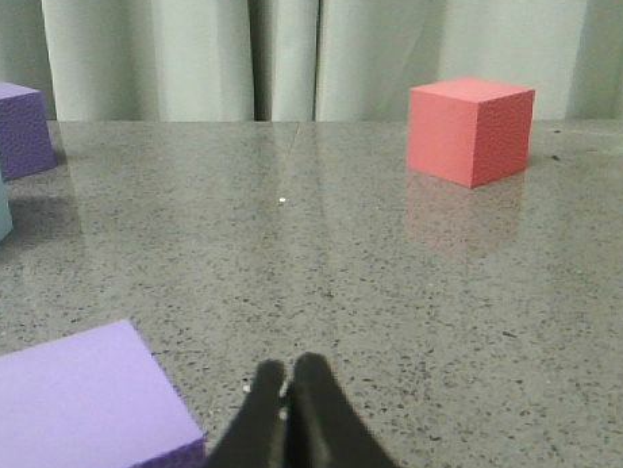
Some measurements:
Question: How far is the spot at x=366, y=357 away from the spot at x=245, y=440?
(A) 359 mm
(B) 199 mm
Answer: (B)

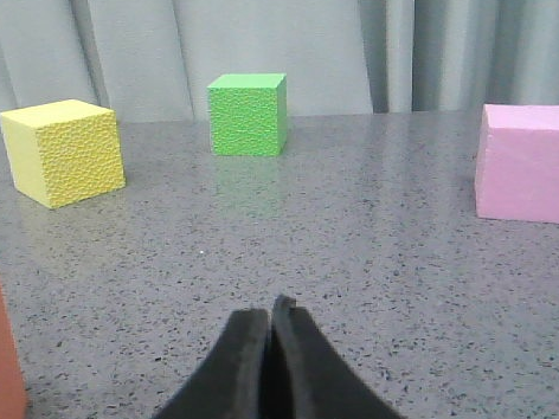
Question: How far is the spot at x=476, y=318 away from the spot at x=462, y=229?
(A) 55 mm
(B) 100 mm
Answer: (B)

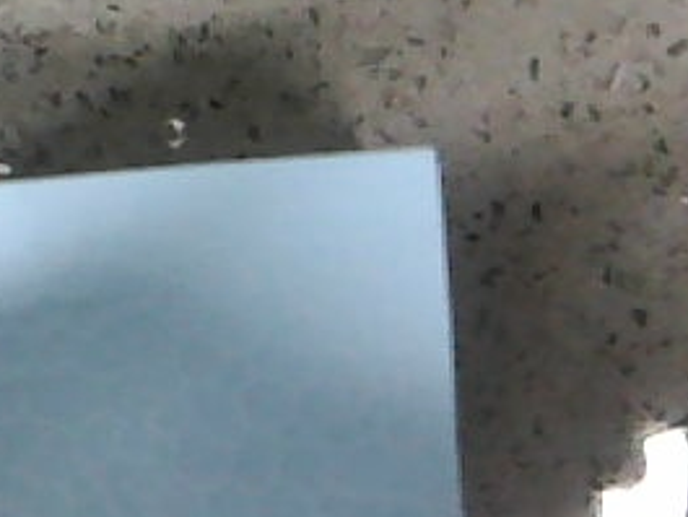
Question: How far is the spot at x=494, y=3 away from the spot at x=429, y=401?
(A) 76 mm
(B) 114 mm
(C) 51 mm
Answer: (A)

